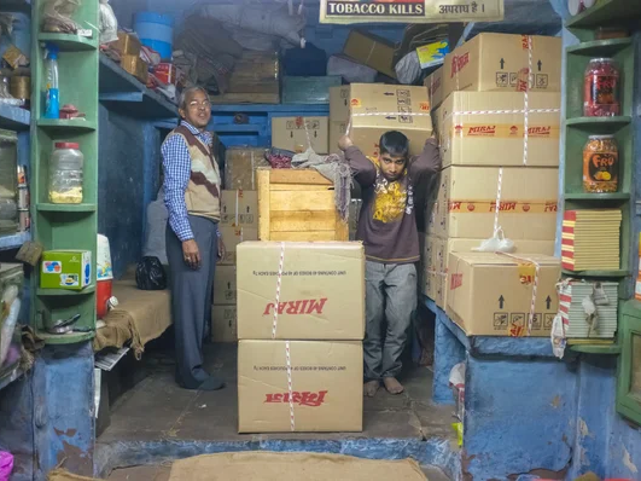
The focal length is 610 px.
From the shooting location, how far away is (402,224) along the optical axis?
357 cm

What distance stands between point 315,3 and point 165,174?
2.93 meters

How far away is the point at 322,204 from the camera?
3205mm

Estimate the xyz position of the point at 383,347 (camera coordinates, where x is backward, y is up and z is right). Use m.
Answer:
(-3.71, -0.65, 0.38)

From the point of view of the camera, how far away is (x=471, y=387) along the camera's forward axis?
2.71 m

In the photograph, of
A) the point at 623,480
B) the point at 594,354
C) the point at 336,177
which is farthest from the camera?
the point at 336,177

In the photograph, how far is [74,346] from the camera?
276 cm

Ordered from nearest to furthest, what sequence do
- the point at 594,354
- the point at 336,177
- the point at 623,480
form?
1. the point at 623,480
2. the point at 594,354
3. the point at 336,177

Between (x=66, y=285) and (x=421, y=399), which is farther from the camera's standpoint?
(x=421, y=399)

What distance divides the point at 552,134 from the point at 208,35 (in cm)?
325

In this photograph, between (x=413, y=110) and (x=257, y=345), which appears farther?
(x=413, y=110)

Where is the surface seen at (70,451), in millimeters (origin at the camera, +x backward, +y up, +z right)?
(-2765, -955, -1133)

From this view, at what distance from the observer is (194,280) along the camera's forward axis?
3511 millimetres

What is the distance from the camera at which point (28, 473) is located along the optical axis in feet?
8.85

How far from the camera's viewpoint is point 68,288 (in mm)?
2678

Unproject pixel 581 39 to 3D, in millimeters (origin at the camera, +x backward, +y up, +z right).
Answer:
(-2614, 855, 1109)

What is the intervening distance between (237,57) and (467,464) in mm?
3980

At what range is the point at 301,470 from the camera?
2699mm

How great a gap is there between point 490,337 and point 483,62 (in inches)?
55.6

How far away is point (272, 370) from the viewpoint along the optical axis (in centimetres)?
287

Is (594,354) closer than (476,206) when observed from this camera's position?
Yes

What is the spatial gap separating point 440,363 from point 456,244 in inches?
26.9

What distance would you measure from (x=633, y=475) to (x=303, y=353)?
1435 mm
